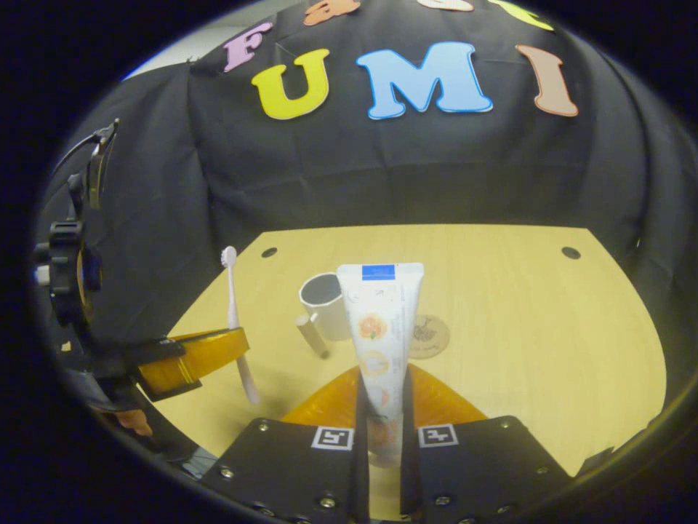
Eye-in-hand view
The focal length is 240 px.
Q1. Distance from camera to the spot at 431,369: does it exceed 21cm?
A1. Yep

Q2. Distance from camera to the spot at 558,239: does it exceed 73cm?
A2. Nope

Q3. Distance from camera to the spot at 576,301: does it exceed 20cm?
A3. Yep

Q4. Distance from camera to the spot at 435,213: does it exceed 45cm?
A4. Yep

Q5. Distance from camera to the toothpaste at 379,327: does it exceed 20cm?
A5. Nope

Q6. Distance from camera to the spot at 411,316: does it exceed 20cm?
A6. Nope

